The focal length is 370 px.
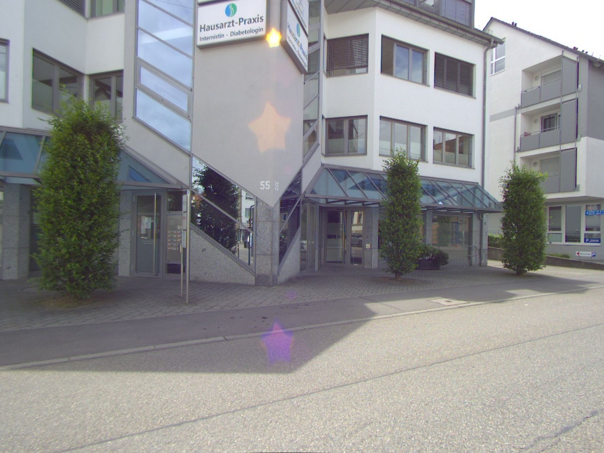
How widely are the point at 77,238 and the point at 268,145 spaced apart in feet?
15.2

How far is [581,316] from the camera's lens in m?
7.07

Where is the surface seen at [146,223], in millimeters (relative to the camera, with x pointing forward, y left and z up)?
(10330, 4380, 75)

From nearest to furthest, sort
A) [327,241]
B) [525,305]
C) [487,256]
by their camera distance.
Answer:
[525,305] < [327,241] < [487,256]

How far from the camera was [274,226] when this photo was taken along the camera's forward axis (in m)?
9.51

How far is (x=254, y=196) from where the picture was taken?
9264 mm

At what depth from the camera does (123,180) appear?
9.26 meters

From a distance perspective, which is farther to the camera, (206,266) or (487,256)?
(487,256)

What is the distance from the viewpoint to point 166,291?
8225mm

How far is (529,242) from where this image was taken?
14.3m

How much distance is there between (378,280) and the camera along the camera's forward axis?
428 inches

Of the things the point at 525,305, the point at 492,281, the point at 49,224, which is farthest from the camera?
the point at 492,281

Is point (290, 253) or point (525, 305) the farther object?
point (290, 253)

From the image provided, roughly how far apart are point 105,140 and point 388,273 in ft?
29.9

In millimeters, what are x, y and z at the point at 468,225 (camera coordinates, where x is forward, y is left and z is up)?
(18017, -7922, 50)

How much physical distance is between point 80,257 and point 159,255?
8.97 feet

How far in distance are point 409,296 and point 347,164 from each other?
25.1ft

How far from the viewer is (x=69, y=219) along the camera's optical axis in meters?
6.91

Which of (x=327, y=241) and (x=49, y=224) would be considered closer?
(x=49, y=224)

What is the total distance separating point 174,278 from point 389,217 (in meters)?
6.68

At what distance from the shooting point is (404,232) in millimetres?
11284

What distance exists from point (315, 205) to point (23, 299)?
904 centimetres

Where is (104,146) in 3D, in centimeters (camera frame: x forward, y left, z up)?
(746, 404, 156)
